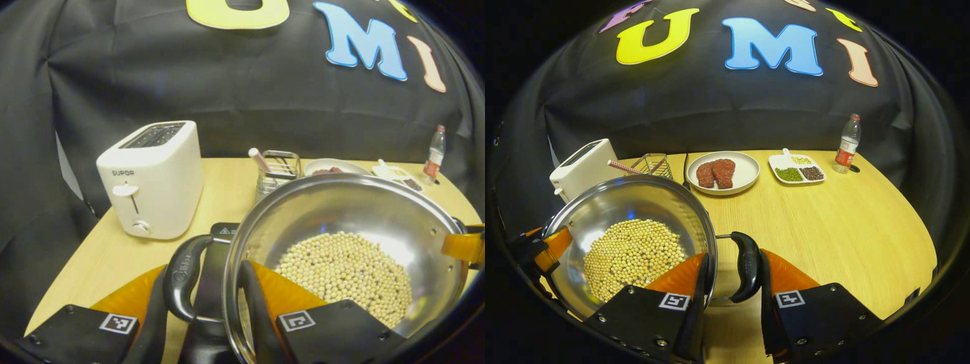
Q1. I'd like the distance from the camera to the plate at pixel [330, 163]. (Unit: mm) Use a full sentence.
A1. The plate at pixel [330, 163] lies at roughly 567mm from the camera.

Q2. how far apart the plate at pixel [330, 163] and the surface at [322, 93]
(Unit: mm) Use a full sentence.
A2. The direct distance between the plate at pixel [330, 163] and the surface at [322, 93] works out to 246mm.

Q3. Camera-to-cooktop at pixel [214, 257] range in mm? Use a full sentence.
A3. The camera is separated from the cooktop at pixel [214, 257] by 250mm.

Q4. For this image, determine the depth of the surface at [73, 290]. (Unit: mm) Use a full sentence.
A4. The surface at [73, 290] is at a depth of 190mm.

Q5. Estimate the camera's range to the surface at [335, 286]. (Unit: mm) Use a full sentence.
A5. Seen from the camera, the surface at [335, 286] lies at a depth of 167mm.

